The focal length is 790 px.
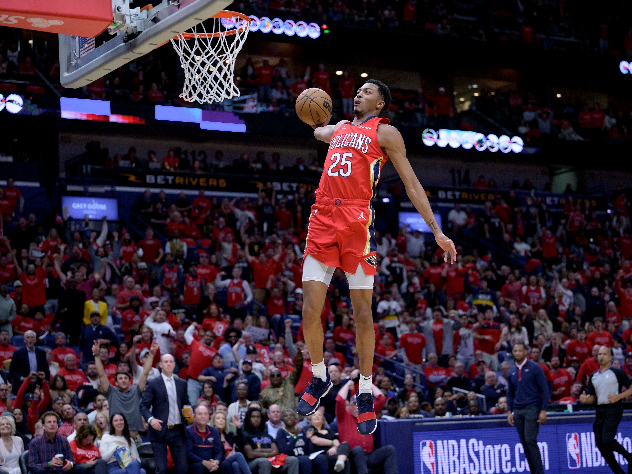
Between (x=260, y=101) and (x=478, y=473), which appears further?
(x=260, y=101)

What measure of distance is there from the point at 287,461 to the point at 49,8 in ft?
24.5

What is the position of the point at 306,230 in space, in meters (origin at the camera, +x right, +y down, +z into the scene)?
(-0.26, -0.16, 20.85)

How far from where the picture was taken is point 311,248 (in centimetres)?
543

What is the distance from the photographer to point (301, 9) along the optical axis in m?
25.6

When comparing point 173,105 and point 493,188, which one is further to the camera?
point 493,188

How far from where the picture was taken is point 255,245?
746 inches

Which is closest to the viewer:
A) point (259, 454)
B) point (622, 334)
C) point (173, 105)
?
point (259, 454)

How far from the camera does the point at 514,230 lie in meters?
24.5

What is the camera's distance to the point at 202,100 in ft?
24.3

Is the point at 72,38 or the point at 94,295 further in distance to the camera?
the point at 94,295

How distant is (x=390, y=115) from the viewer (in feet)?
81.2

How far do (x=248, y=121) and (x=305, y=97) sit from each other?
1787 cm

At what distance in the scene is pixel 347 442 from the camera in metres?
11.8

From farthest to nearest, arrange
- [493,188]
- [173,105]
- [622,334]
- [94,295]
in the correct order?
[493,188]
[173,105]
[622,334]
[94,295]

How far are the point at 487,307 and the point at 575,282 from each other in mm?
3558

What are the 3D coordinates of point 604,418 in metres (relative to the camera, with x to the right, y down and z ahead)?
(4.53, 2.85, 12.32)

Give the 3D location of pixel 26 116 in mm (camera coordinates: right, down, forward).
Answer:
(-7803, -3240, 21259)

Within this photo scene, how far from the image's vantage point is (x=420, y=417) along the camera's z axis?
41.7 ft

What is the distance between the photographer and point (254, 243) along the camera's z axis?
19.0m

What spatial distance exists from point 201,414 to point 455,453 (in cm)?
420

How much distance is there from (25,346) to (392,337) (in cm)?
753

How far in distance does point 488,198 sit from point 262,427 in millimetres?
17141
